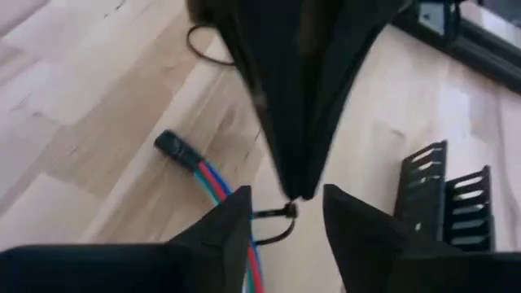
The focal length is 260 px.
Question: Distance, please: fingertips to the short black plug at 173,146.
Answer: That's about 11.8 cm.

